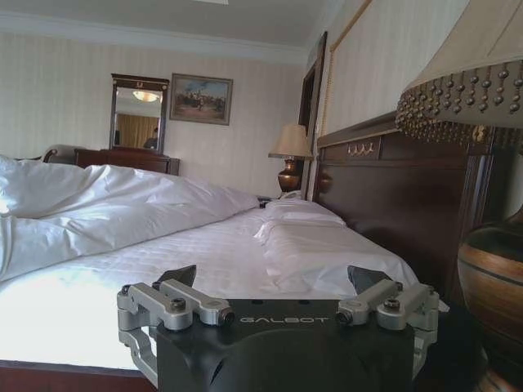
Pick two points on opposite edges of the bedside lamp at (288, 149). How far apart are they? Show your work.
Actual size ≈ 53.9 cm
Edges: (283, 128), (298, 183)
Size in the image = √((298 - 283)² + (183 - 128)²) = 57 px
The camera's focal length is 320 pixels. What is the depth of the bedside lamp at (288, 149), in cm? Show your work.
Distance from the camera = focal length × actual size / size in the image = 320 × 53.9 / 57 = 302.6 cm
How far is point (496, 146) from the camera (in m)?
0.725
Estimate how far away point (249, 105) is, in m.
4.262
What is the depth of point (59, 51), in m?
4.112
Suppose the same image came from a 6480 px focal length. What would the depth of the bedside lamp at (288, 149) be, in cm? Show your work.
Distance from the camera = focal length × actual size / size in the image = 6480 × 53.9 / 57 = 6127.6 cm
